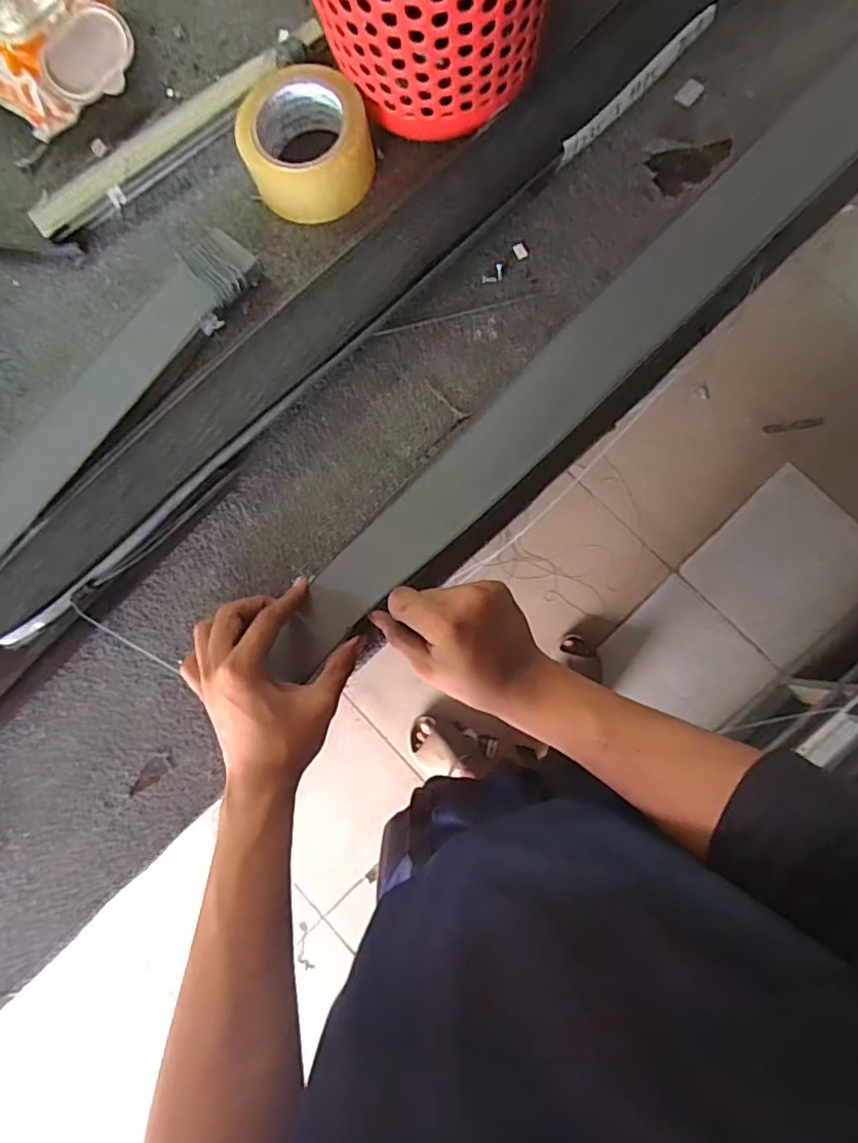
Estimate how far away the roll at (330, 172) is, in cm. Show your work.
Edge pixels: (304, 64), (304, 225)
Actual size ≈ 14.1 cm
Size in the image = 225 - 64 = 161 px
Focal length ≈ 590 px
Depth = focal length * actual size / size in the image = 590 * 14.1 / 161 = 51.7 cm
